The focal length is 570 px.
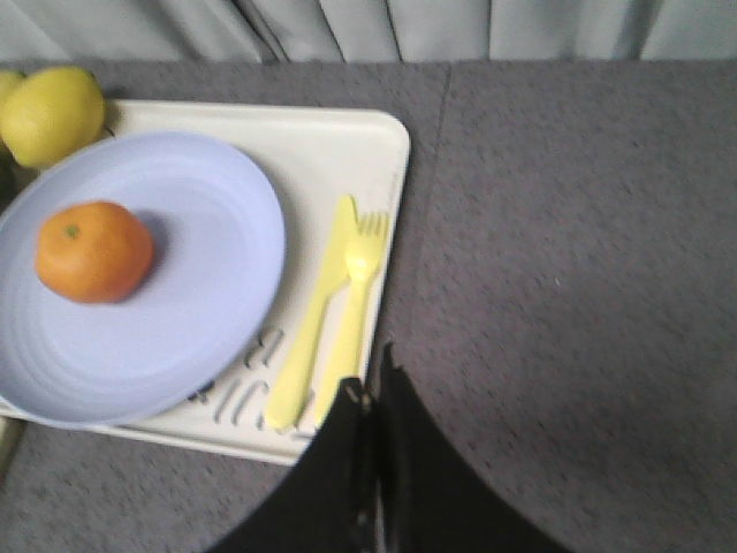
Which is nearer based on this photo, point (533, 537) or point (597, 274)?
point (533, 537)

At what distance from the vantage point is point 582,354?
1.138ft

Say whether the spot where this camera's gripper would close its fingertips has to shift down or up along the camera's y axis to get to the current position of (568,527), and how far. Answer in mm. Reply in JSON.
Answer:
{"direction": "down", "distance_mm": 111}

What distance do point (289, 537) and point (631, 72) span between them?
0.452 meters

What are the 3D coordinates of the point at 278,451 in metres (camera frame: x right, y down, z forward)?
(-0.052, 0.112, 0.341)

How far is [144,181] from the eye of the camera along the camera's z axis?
449mm

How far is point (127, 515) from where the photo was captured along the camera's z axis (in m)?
0.345

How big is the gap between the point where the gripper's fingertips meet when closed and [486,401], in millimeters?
244

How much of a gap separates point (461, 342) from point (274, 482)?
142mm

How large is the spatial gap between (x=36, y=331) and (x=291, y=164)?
0.219 m

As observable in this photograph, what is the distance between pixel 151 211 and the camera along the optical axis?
43.7 centimetres

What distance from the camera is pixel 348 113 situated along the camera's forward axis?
1.414ft

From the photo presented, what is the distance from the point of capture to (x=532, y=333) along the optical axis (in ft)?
1.169

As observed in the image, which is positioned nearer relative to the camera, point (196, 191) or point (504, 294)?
point (504, 294)

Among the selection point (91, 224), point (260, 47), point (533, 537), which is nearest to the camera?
point (533, 537)

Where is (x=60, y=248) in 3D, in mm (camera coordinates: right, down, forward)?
(-190, -9, 357)

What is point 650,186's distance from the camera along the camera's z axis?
38.6 cm

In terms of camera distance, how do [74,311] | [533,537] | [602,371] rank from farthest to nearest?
[74,311], [602,371], [533,537]

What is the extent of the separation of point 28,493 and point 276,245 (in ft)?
0.723

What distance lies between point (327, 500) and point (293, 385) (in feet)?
0.958

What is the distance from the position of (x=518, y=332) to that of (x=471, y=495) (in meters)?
0.298

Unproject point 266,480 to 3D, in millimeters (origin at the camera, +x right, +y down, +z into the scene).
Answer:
(-59, 131, 343)

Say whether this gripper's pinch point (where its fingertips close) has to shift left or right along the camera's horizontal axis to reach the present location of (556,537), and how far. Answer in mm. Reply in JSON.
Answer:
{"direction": "right", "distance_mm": 101}

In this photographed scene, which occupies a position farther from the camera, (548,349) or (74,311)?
(74,311)

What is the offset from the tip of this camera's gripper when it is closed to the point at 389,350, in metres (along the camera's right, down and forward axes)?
(0.013, 0.023, 0.240)

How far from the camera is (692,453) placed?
316 mm

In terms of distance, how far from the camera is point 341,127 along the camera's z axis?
43.6 centimetres
